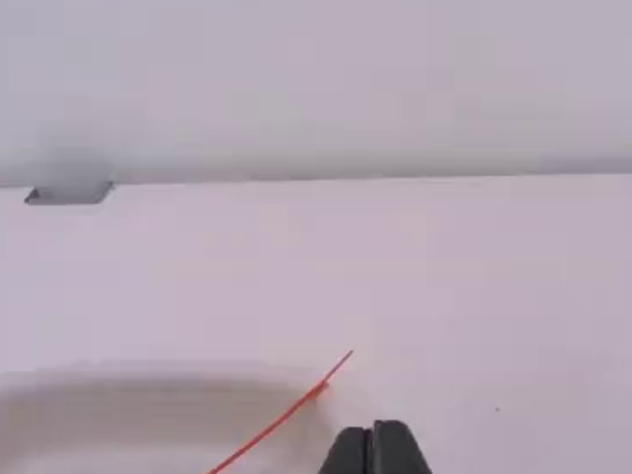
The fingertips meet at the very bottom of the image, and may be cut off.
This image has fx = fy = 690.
Is the white dish located at (21,459) leftward or rightward of the gripper? Answer in JSON.
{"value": "left"}
Guess how far the white dish located at (21,459) is from the lens. Answer in inches. Answer in JSON.
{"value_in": 12.8}
